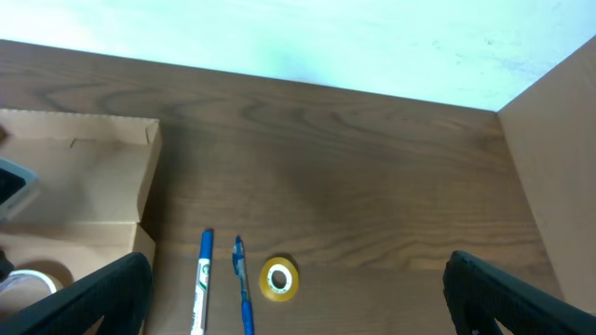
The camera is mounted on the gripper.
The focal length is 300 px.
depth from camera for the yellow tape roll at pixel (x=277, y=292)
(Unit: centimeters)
Approximately 40.7 cm.
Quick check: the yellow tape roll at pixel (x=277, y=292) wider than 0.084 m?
No
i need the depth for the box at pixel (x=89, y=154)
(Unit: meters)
Approximately 0.391 m.
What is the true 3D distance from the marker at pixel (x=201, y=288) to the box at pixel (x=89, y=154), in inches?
It comes to 9.0 in.
